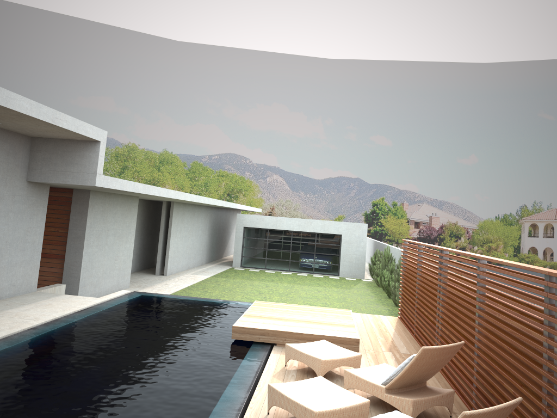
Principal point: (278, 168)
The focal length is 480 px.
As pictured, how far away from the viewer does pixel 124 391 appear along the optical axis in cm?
523

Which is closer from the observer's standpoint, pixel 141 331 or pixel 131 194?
pixel 141 331

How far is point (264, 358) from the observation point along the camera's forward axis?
681 cm

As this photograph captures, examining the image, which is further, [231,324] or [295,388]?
[231,324]

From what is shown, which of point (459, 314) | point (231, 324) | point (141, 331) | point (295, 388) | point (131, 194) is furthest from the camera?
point (131, 194)

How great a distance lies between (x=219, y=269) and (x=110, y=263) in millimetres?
9835

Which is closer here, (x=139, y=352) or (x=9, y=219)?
(x=139, y=352)

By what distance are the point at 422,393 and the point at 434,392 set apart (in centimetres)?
12

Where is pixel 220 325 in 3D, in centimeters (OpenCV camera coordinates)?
(-104, 283, 867)

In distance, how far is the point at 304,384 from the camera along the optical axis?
5058mm

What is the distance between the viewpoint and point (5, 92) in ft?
22.6

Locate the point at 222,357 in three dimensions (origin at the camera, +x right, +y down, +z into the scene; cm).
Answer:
(-79, 265, 675)

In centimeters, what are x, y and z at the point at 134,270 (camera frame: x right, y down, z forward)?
(-590, 419, 1971)

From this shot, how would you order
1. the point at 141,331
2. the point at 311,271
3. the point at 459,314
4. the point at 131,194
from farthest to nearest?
the point at 311,271 > the point at 131,194 > the point at 141,331 > the point at 459,314

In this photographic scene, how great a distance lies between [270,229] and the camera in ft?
82.5

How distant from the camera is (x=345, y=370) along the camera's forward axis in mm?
5603

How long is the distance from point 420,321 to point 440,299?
1567 mm

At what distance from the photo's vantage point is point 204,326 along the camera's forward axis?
8.48 m

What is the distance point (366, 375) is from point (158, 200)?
1454 cm

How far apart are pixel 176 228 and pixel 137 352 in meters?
13.6

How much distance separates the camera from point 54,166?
32.4 ft

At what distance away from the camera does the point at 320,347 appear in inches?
260

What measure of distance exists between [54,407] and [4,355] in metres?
1.93
